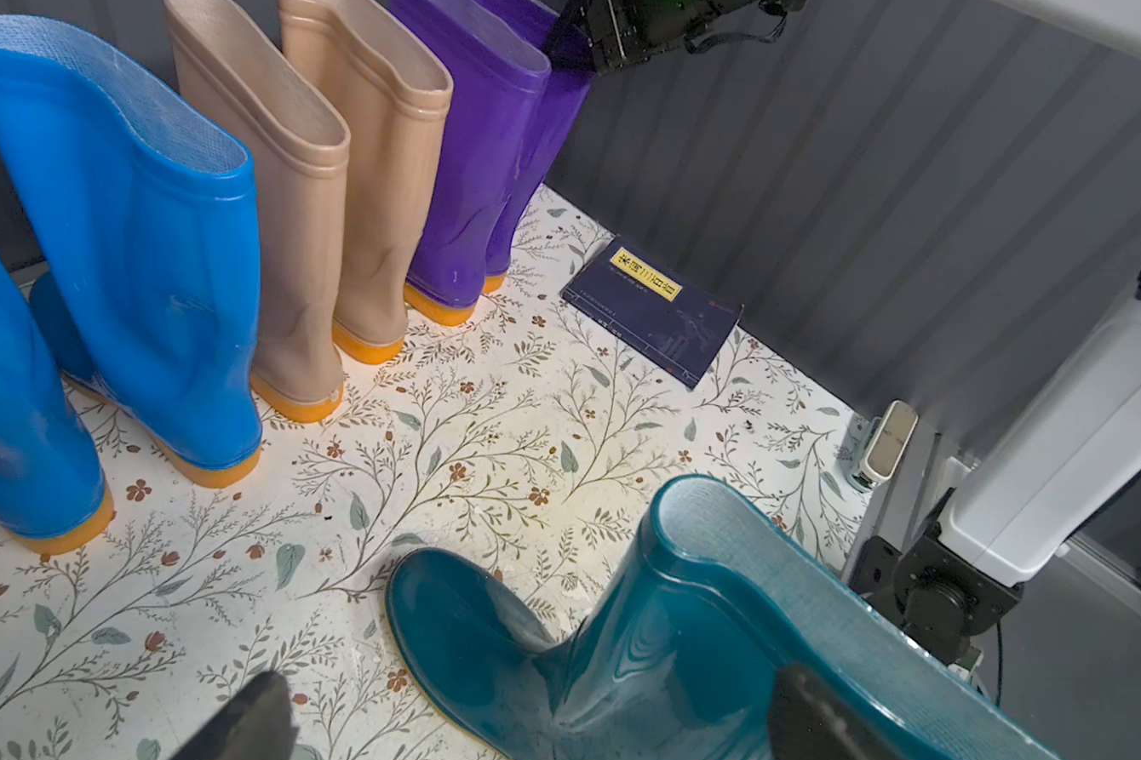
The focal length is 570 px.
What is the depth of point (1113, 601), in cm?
59.2
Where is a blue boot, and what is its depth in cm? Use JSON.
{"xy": [132, 177], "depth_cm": 27.8}
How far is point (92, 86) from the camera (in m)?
0.279
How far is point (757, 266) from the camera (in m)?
0.742
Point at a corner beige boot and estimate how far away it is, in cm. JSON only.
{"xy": [246, 88], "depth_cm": 30.8}
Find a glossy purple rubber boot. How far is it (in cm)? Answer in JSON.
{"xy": [501, 71], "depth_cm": 41.2}
